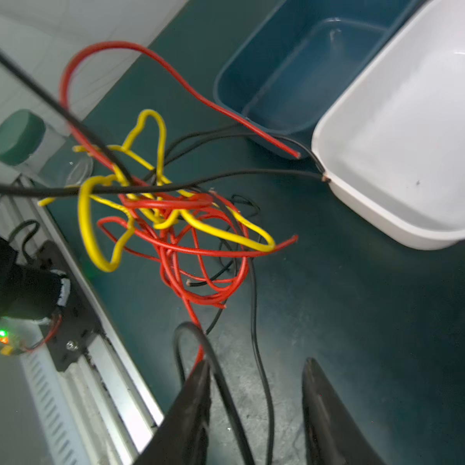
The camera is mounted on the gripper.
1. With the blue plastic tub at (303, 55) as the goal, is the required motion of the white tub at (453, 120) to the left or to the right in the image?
Left
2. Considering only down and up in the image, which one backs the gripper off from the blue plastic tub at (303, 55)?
Down
